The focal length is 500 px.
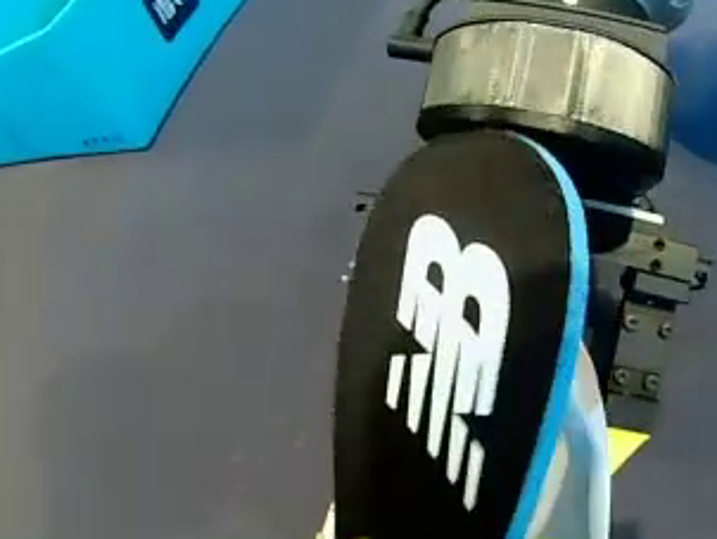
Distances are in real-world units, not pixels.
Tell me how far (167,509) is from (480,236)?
24.2 cm

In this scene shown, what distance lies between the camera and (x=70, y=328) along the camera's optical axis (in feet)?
1.050

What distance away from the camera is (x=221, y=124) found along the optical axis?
36.3 cm

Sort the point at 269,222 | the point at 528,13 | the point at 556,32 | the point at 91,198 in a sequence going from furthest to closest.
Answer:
1. the point at 91,198
2. the point at 269,222
3. the point at 528,13
4. the point at 556,32

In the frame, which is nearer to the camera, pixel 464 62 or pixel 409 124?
pixel 464 62

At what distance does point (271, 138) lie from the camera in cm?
34.2

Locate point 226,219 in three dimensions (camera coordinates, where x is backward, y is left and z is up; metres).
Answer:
(-0.320, 0.086, 0.034)

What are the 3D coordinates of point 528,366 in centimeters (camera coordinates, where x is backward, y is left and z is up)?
(-9.3, -3.3, -1.9)

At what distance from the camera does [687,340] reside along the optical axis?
0.221 meters

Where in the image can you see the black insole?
[449,414]

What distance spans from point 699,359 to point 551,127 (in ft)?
0.624

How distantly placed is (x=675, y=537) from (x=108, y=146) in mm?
475

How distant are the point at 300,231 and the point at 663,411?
227mm

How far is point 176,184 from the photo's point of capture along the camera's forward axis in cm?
34.8

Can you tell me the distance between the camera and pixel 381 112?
0.331 meters

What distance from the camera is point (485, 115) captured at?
11.2cm

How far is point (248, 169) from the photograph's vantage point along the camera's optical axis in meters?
0.335

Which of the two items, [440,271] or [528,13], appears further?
[528,13]
